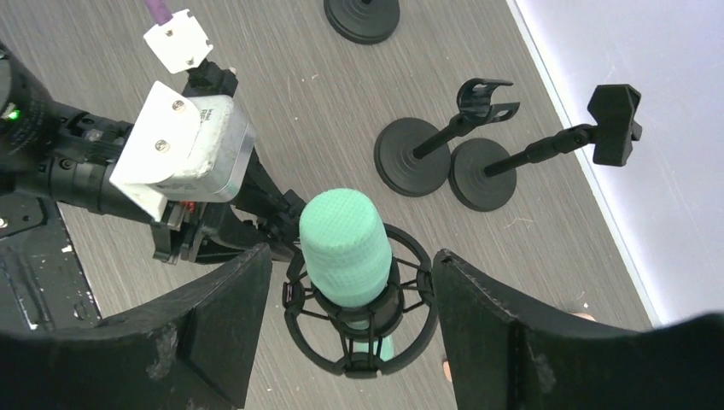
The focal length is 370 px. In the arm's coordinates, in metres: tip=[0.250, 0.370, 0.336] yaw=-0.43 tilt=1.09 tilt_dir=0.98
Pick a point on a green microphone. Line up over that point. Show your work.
Green microphone: at (345, 247)
Where the gripper would land: (345, 255)
Offset right in the picture ≈ 0.000 m
Offset up in the picture ≈ 0.003 m
Picture right, in the arm's axes = (cos(yaw), sin(yaw)) = (cos(-0.43), sin(-0.43)) = (0.909, -0.417)
Picture up, in the arm's axes = (-sin(yaw), cos(yaw)) = (0.417, 0.909)
Move = offset right × picture right + offset up × picture up = 0.000 × (0.909, -0.417) + 0.003 × (0.417, 0.909) = (0.001, 0.003) m
New position = tip + move = (0.250, 0.370) + (0.001, 0.003) = (0.251, 0.373) m
Distance to move = √(0.001² + 0.003²) = 0.003 m
Lined up already (within 0.02 m)? 0.003 < 0.02, so yes
